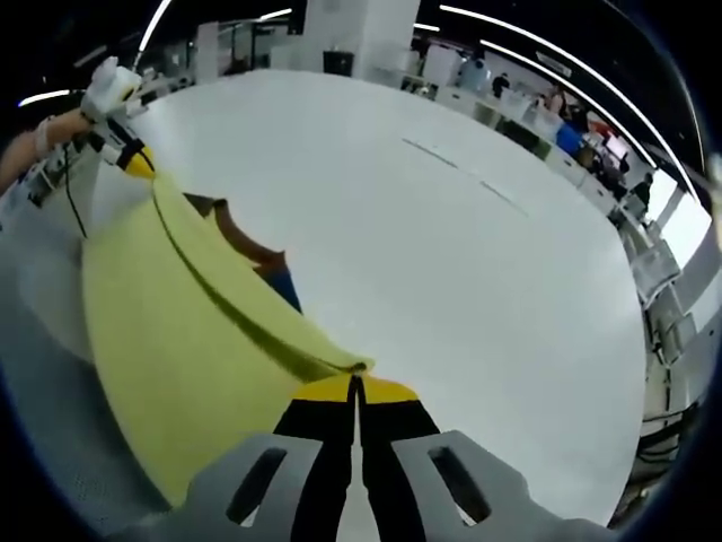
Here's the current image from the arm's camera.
> Give the depth of pixel (220, 291) relative to the camera. Tell me briefly.
The range from the camera to pixel (220, 291) is 16.8 cm.
> In this picture, how far from the camera is pixel (535, 395)? Tell me briefly.
From the lens, pixel (535, 395) is about 15.0 cm away.
> what depth is the garment located at (169, 340) at
Tell me briefly.
The distance between the lens and the garment located at (169, 340) is 13.7 cm.
